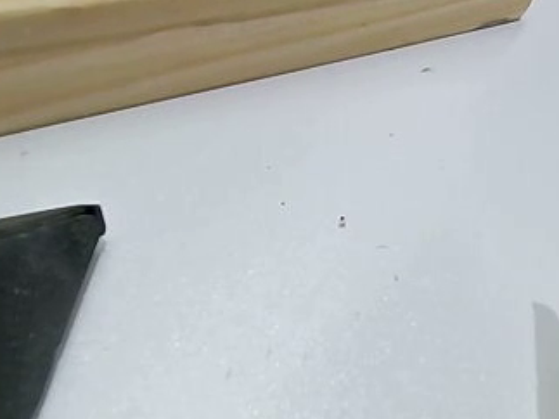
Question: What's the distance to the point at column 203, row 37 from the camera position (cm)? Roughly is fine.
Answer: 13 cm.

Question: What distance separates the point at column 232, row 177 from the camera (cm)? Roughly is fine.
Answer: 12 cm.

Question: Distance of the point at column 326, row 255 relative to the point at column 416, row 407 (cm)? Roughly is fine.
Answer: 4 cm.

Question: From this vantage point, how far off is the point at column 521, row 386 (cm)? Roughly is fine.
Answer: 10 cm.

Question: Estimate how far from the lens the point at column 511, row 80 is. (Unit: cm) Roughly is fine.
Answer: 16 cm.

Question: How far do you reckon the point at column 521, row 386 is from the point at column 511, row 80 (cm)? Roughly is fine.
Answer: 10 cm.

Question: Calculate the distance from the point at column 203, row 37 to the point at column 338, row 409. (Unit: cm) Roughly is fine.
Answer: 9 cm.

